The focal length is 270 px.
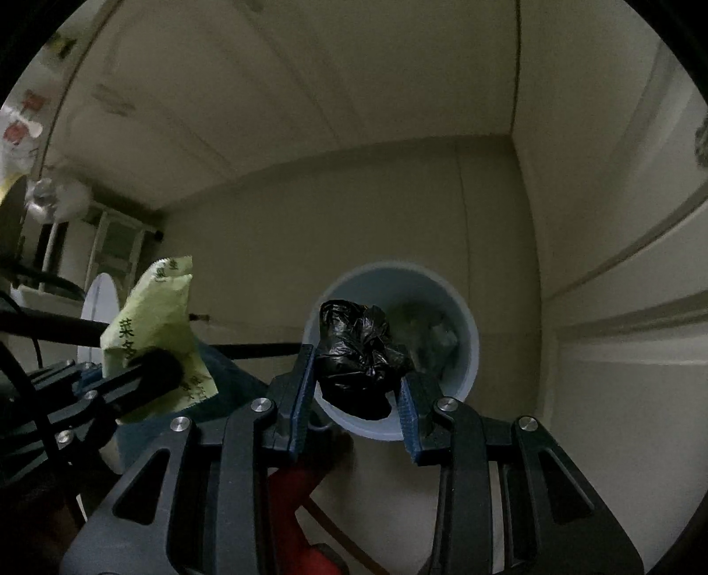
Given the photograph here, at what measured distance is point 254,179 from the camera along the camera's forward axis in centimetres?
83.8

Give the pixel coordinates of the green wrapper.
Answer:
(155,327)

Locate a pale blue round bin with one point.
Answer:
[469, 354]

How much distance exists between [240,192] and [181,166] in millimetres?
243

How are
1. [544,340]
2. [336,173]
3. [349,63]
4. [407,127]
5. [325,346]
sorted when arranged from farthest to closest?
[336,173] > [407,127] > [544,340] > [349,63] > [325,346]

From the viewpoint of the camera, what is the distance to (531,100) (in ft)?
1.133

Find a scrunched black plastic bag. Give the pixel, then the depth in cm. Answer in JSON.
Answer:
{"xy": [359, 358], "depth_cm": 11.3}

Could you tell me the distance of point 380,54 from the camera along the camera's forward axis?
370 mm

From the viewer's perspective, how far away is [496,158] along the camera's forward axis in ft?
1.919

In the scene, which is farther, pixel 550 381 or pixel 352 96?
pixel 352 96

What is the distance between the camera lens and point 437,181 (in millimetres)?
636

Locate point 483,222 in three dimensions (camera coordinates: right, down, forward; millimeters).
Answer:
(315, -152, 580)

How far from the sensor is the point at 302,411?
0.081 meters

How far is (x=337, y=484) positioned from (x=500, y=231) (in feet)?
2.520

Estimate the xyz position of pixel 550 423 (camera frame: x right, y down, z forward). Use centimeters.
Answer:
(38.5, 26.5, 37.0)

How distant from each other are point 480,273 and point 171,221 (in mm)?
1244

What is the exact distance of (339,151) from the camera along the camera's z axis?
0.703 metres

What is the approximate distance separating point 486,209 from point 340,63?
1.520ft

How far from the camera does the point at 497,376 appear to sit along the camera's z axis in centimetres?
51.3

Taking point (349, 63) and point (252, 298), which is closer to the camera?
point (349, 63)
